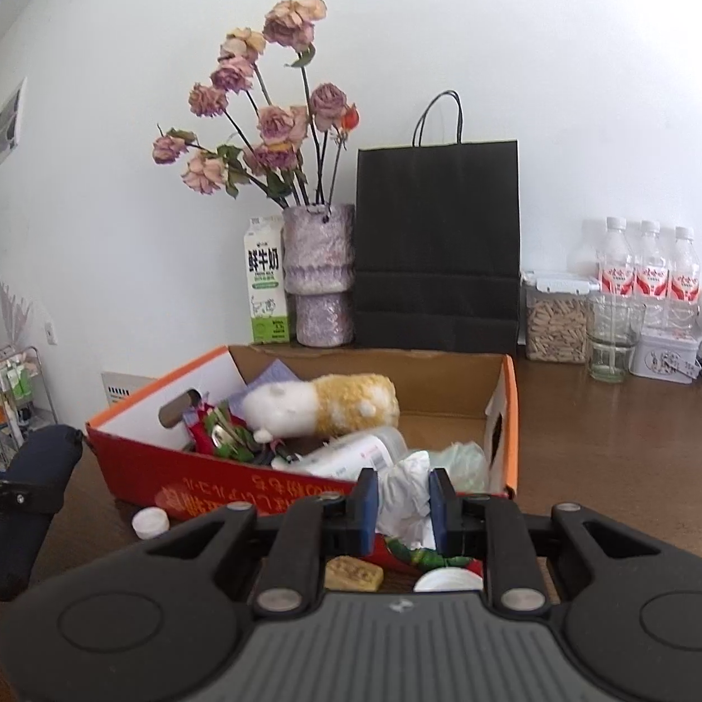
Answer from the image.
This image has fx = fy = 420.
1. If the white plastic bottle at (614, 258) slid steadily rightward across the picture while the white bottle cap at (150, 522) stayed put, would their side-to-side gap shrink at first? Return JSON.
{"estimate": "no"}
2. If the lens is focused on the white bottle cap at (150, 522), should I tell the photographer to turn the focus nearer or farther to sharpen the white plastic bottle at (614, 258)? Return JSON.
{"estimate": "farther"}
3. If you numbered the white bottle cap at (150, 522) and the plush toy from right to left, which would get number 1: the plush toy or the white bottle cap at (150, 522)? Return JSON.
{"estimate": "the plush toy"}
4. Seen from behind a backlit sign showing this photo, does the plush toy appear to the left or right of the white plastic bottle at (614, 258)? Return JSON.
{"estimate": "right"}
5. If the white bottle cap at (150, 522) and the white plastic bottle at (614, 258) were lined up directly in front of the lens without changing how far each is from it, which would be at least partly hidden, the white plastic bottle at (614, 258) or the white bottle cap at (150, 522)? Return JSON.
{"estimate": "the white plastic bottle"}
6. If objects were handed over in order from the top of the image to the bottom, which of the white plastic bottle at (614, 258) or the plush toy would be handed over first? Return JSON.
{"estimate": "the white plastic bottle"}
